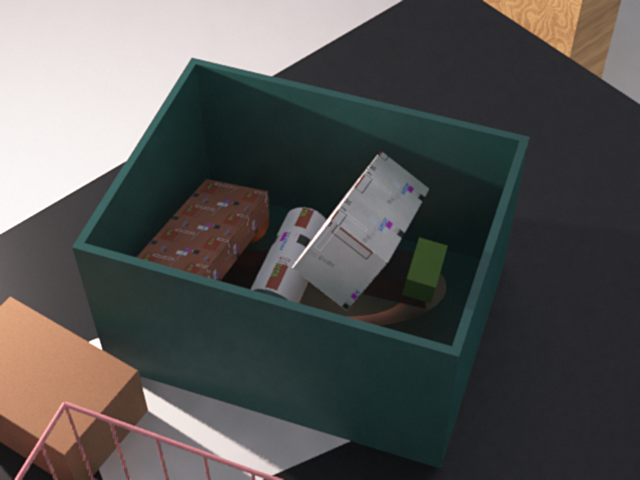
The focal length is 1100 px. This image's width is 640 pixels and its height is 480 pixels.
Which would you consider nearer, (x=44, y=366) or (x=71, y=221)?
(x=44, y=366)

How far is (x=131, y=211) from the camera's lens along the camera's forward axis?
120.5 centimetres

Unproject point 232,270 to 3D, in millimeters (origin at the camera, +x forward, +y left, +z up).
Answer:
(1348, 107, -37)

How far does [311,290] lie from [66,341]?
0.933 feet

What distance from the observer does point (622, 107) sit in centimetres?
153.8

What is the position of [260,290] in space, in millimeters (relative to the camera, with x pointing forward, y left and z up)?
(1163, 63, -53)

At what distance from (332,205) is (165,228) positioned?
239 mm

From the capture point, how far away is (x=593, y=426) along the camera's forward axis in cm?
122.1

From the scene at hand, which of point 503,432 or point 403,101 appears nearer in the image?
point 503,432

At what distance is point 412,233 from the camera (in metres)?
1.373

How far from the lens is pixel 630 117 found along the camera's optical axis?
5.006ft

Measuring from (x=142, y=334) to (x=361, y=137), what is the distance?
0.337 m

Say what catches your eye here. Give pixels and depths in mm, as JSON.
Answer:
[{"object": "block", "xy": [425, 270], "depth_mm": 1158}]

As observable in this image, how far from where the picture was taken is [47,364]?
1179 millimetres

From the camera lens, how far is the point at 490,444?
3.963 ft

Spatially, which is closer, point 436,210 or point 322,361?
point 322,361

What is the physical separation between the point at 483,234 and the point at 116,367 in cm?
46.5

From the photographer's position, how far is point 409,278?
115.0 cm
